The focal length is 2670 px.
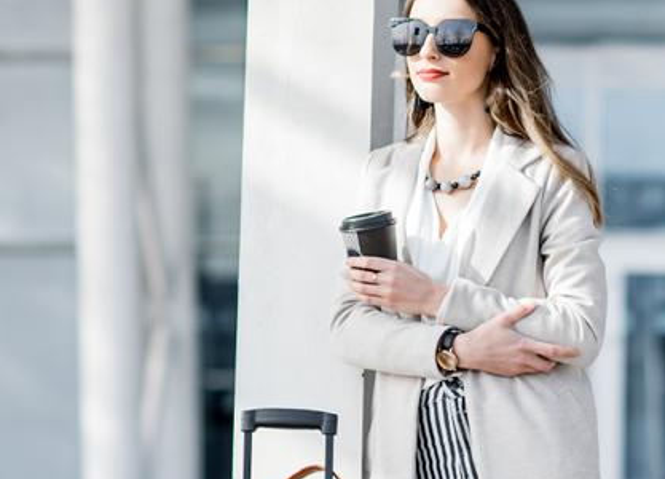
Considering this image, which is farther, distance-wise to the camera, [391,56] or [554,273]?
[391,56]

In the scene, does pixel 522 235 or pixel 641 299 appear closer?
pixel 522 235

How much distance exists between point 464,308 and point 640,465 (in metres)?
14.0

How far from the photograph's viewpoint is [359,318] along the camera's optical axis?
17.8 feet

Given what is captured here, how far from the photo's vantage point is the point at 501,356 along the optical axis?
5.09m

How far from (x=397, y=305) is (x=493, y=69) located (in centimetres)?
56

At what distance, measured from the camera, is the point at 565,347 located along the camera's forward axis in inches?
201

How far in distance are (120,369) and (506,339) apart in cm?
999

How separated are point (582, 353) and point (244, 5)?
14.1m

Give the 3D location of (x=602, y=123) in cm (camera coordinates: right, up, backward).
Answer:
(190, 81, -1878)

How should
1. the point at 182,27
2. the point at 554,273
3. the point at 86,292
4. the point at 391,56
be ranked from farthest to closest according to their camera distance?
the point at 182,27 → the point at 86,292 → the point at 391,56 → the point at 554,273

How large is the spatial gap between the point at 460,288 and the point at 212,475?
45.5 ft

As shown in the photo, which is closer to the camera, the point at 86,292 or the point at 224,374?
the point at 86,292

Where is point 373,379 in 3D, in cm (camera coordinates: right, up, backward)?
(9, -32, -609)

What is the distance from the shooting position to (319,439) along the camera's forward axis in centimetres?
616

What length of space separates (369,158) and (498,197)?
1.89ft

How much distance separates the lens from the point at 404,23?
17.7 feet

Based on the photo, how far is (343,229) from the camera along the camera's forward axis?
534cm

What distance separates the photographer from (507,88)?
545 centimetres

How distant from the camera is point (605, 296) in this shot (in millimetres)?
5222

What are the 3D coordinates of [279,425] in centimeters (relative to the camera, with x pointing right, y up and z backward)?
(-10, -36, -522)

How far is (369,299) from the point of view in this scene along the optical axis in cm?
537

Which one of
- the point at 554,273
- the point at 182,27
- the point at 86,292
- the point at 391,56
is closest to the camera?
the point at 554,273
